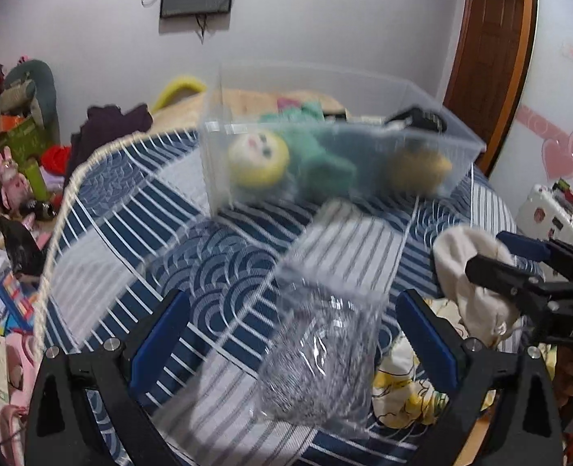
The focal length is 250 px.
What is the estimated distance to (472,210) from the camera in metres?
0.23

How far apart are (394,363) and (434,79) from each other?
2.43 m

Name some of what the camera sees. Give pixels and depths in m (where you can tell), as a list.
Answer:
- beige blanket (253, 101): 0.266 m
- yellow-headed doll (259, 158): 0.158 m
- clear plastic bin (447, 149)
- cream cloth pouch (452, 262): 0.155 m
- wooden door (492, 52)
- yellow-printed cloth (403, 389): 0.104 m

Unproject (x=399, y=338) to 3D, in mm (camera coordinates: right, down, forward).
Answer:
(68, 65, 132)

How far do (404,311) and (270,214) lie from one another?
0.401 ft

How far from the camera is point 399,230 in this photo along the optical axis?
195mm

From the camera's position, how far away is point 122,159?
21.3cm

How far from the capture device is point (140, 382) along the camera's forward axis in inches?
2.28

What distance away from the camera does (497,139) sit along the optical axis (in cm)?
88.4

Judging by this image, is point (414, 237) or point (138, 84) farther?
point (138, 84)

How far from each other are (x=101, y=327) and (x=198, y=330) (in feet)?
0.23

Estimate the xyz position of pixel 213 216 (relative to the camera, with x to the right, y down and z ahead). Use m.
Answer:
(-0.056, -0.013, 0.185)

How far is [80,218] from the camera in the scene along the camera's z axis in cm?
16.8

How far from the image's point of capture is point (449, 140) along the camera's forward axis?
0.16m

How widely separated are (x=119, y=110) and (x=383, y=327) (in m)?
1.01

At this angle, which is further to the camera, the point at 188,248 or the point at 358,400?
the point at 188,248

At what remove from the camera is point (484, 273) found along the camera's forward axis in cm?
11.2

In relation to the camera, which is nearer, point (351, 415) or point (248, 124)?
point (351, 415)
